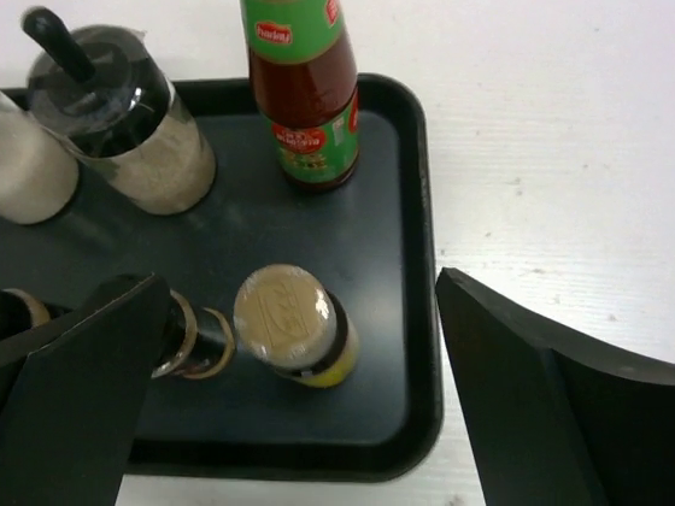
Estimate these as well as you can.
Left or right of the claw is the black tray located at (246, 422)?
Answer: Left
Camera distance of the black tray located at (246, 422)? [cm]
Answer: 26.9 cm
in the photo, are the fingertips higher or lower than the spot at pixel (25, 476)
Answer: Higher
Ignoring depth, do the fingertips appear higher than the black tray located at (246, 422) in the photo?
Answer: Yes
